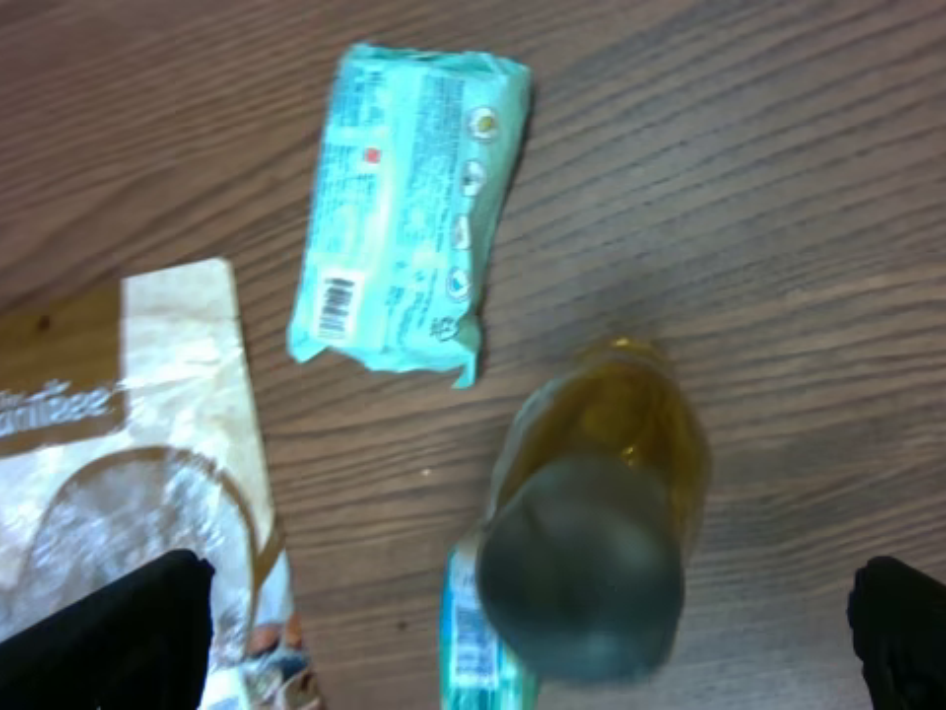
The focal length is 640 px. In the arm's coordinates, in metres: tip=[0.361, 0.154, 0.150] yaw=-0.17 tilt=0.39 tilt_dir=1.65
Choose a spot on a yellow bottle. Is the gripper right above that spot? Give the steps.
Yellow bottle: pixel (600, 476)
Going straight down, the gripper lands at: (547, 586)
Offset right in the image: about 0.007 m
Offset up in the image: about 0.015 m
Image right, in the arm's axes = (cos(yaw), sin(yaw)) = (cos(-0.17), sin(-0.17)) = (0.986, -0.169)
Image up, in the arm's axes = (-sin(yaw), cos(yaw)) = (0.169, 0.986)
Move = offset right * image right + offset up * image up = 0.007 * (0.986, -0.169) + 0.015 * (0.169, 0.986) = (0.009, 0.014) m
Target = tip + move = (0.361, 0.154) + (0.009, 0.014) = (0.370, 0.168) m
Length of the move = sqrt(0.009^2 + 0.014^2) = 0.017 m
Lined up (within 0.02 m)? 0.017 < 0.02, so yes
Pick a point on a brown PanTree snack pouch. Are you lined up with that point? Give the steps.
Brown PanTree snack pouch: pixel (95, 456)
Going straight down, the gripper lands at: (547, 586)
Offset right in the image: about -0.196 m
Offset up in the image: about -0.016 m (as if seen from straight overhead; perspective puts the point's pixel above the landing spot)
Image right, in the arm's axes = (cos(yaw), sin(yaw)) = (cos(-0.17), sin(-0.17)) = (0.986, -0.169)
Image up, in the arm's axes = (-sin(yaw), cos(yaw)) = (0.169, 0.986)
Move = offset right * image right + offset up * image up = -0.196 * (0.986, -0.169) + (-0.016) * (0.169, 0.986) = (-0.196, 0.017) m
Target = tip + move = (0.361, 0.154) + (-0.196, 0.017) = (0.165, 0.171) m
Length of the move = sqrt((-0.196)^2 + 0.017^2) = 0.197 m
Lined up (within 0.02 m)? 0.197 >= 0.02, so no
